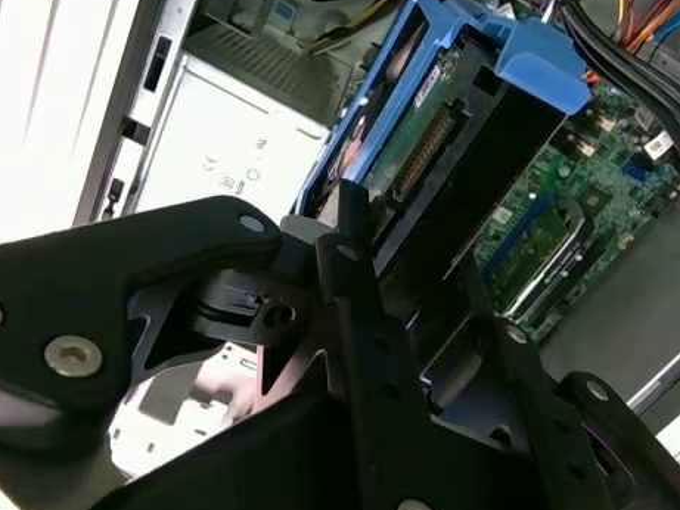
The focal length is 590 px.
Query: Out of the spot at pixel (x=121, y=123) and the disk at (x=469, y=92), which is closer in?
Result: the disk at (x=469, y=92)
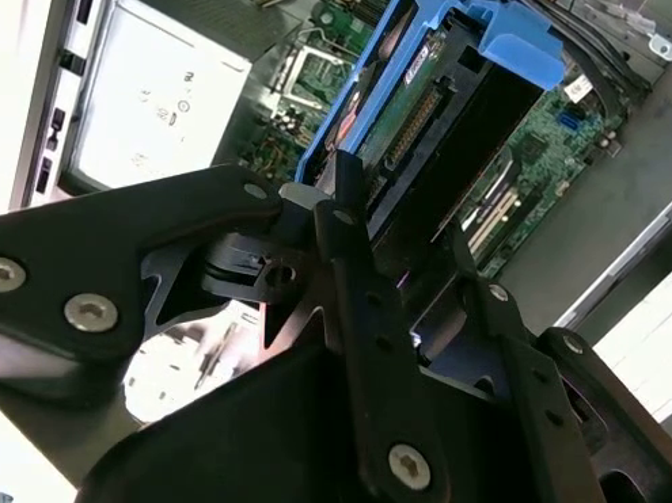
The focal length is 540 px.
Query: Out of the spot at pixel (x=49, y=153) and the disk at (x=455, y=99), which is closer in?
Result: the disk at (x=455, y=99)
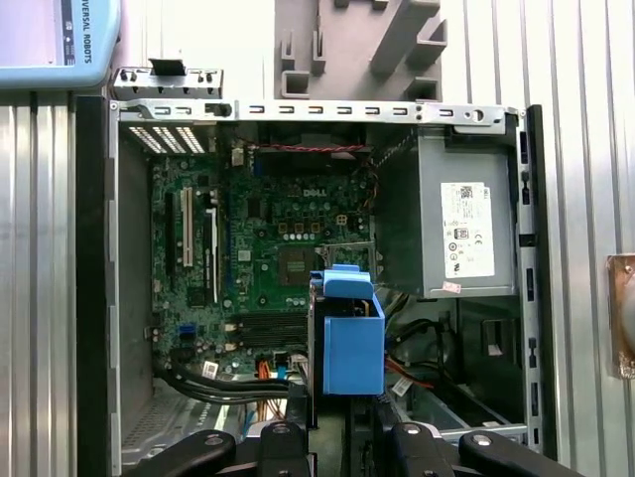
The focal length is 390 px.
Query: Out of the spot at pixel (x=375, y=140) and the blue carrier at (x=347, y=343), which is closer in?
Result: the blue carrier at (x=347, y=343)
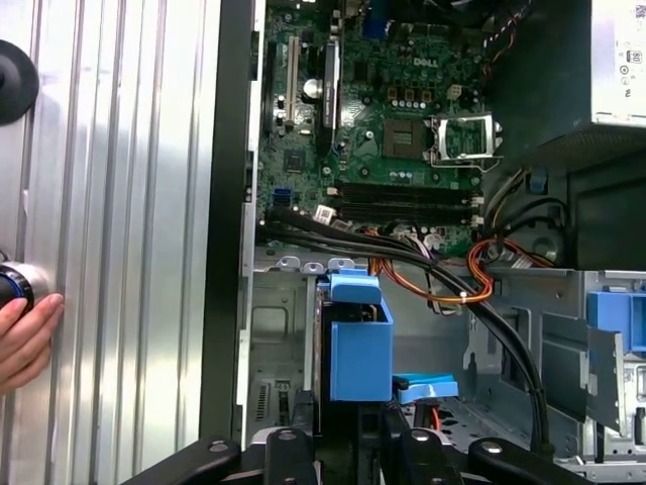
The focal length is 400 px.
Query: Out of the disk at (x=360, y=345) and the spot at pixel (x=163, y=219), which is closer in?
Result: the disk at (x=360, y=345)
